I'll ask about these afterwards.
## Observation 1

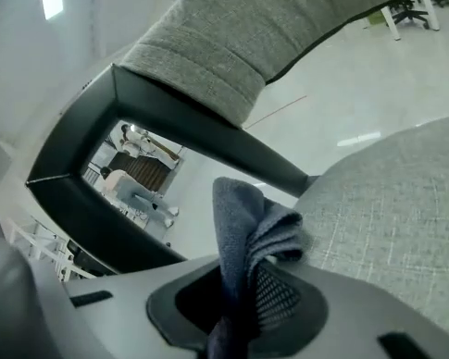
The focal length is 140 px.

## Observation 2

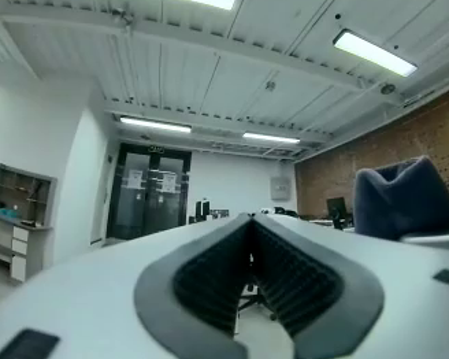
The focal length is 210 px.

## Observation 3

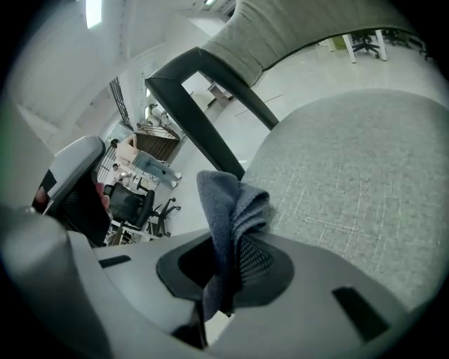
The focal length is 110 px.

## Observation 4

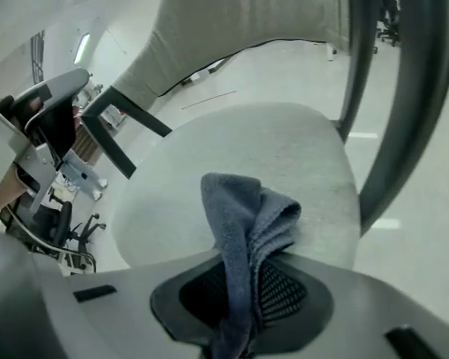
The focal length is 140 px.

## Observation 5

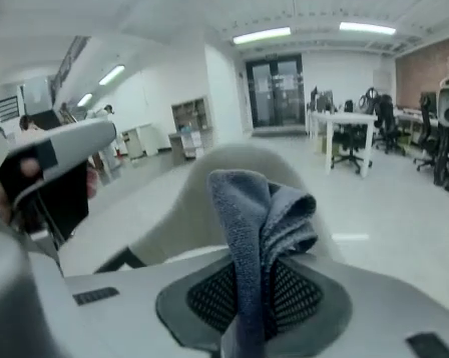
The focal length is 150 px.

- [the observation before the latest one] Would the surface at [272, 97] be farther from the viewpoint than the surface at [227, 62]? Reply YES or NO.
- NO
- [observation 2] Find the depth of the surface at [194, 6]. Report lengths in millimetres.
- 1441 mm.
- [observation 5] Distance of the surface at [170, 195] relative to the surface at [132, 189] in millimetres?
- Around 993 mm.
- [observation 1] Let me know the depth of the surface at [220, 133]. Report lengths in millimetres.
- I'd say 110 mm.
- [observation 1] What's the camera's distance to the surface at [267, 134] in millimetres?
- Around 1243 mm.
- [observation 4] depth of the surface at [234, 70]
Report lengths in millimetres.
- Close to 1966 mm.
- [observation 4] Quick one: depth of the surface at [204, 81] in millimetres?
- 2264 mm.
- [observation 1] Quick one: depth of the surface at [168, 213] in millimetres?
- 1901 mm or so.
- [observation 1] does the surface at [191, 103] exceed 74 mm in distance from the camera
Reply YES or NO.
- YES
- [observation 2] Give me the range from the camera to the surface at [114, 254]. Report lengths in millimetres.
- It's roughly 87 mm from the lens.
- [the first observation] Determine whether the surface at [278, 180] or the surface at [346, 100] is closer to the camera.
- the surface at [278, 180]
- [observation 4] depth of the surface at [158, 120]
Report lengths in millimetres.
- Roughly 376 mm.
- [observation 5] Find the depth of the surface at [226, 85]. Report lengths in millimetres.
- 3288 mm from the camera.
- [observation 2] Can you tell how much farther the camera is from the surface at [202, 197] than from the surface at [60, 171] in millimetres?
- 2581 mm behind.
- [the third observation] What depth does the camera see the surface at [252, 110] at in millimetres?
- The depth is 182 mm.
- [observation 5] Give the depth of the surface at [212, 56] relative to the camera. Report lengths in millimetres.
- It's 2649 mm away.
